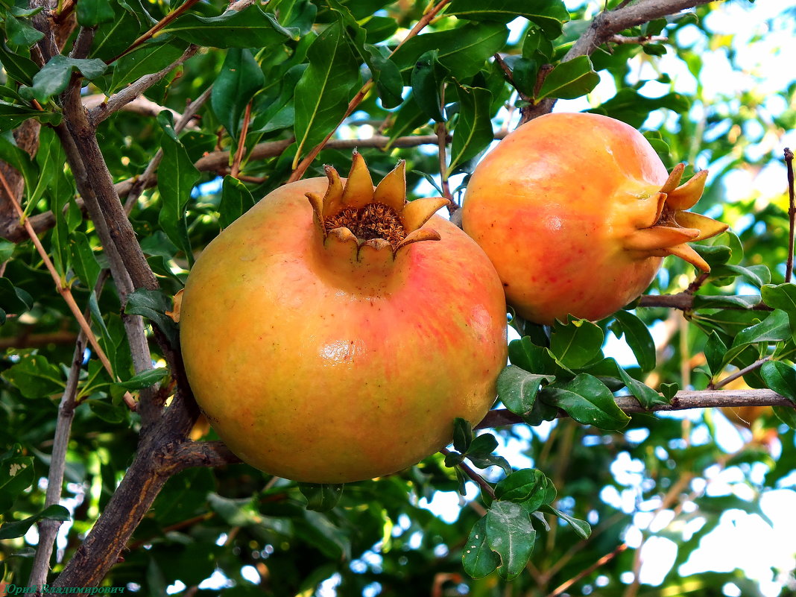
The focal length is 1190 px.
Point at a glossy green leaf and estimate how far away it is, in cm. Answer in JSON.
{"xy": [175, 186], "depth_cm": 40.7}
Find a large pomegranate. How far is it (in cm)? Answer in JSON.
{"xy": [342, 330], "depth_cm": 33.9}
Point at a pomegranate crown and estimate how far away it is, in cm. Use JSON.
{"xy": [373, 209], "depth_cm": 35.7}
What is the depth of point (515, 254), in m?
0.39
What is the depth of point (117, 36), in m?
0.35
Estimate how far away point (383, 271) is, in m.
0.35
